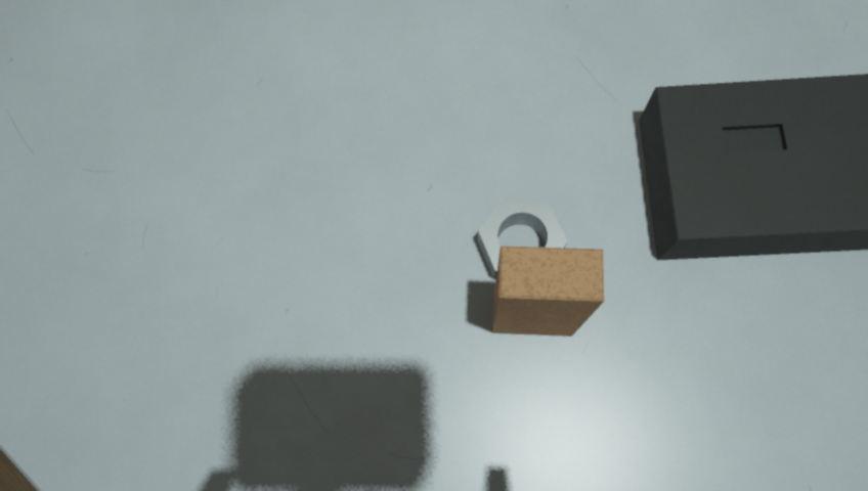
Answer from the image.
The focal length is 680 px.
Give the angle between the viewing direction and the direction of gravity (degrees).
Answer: 16
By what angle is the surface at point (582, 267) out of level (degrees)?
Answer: 0
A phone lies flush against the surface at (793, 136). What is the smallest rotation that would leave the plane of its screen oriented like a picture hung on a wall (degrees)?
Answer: 90
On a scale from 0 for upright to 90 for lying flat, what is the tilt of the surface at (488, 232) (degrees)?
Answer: 90
